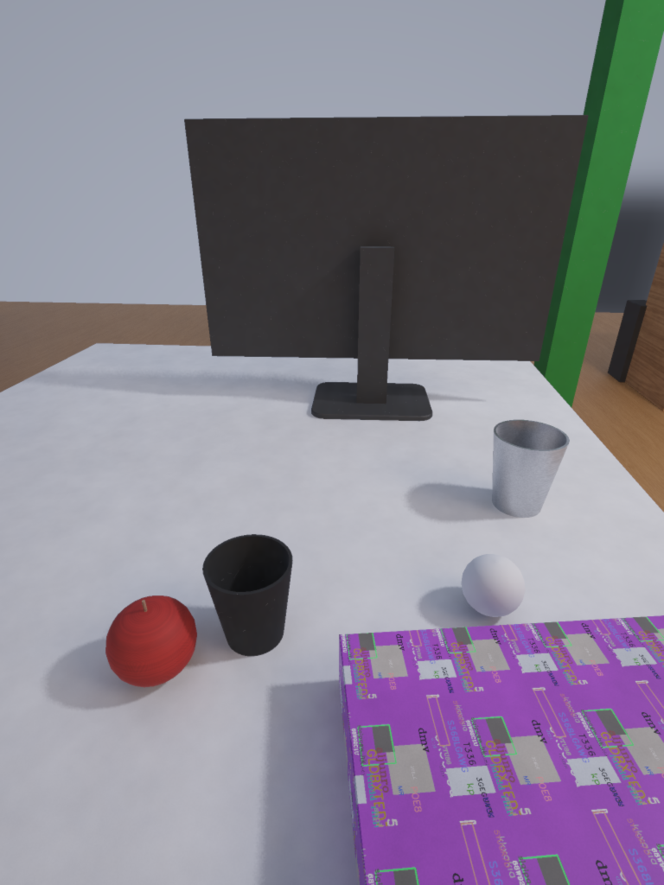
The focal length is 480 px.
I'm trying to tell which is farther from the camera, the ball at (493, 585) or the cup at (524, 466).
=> The cup is deeper.
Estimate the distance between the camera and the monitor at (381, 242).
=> Depth: 79.3 cm.
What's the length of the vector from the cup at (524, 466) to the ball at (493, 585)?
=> 18.0 cm or so.
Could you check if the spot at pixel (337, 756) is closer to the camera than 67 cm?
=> Yes.
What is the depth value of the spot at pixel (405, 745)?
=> Looks like 29.5 cm.
